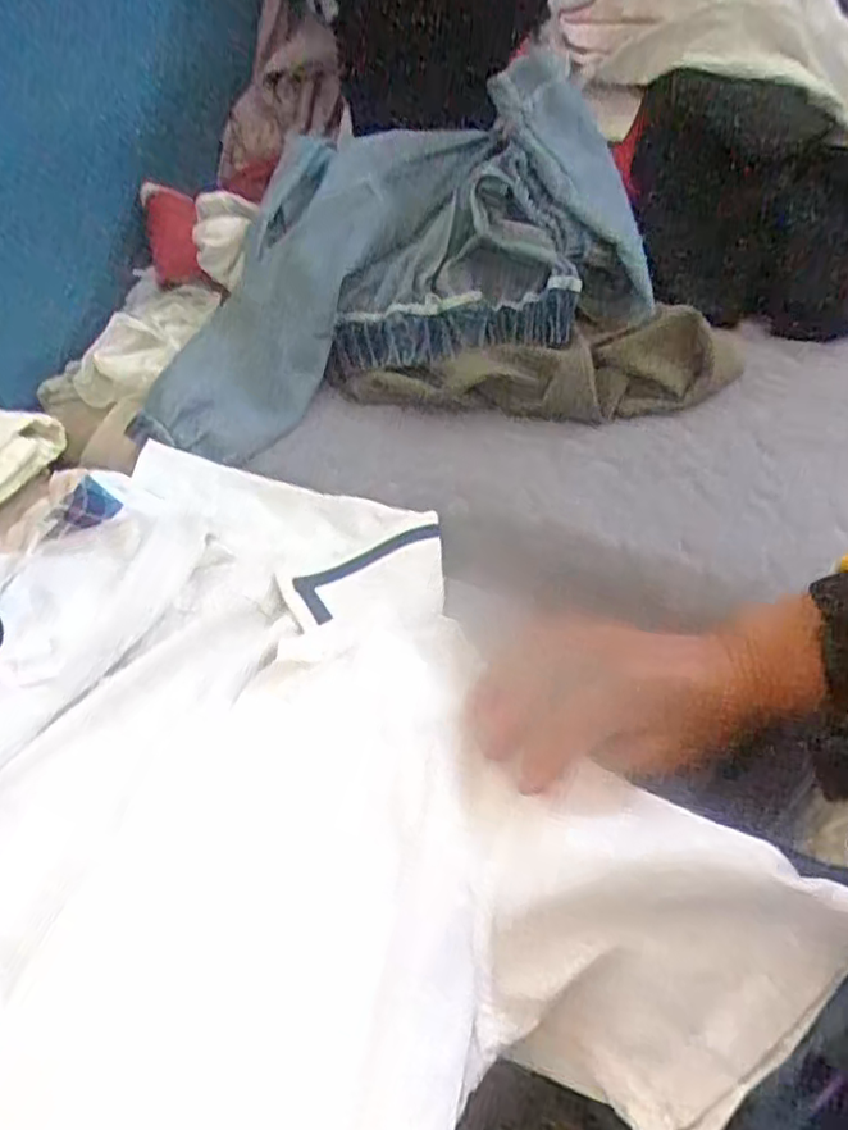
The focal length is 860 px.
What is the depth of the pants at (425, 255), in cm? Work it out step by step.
Edge pixels: (134, 430), (644, 248)
Actual span ≈ 41.1 cm
Apparent span = √((644 − 134)² + (430 − 248)²) = 542 px
Depth = focal length × actual span / apparent span = 860 × 41.1 / 542 = 65.2 cm
